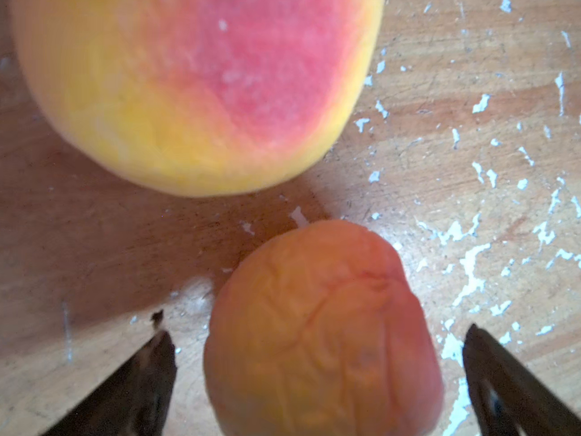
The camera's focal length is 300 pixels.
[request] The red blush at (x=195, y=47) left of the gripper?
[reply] Yes
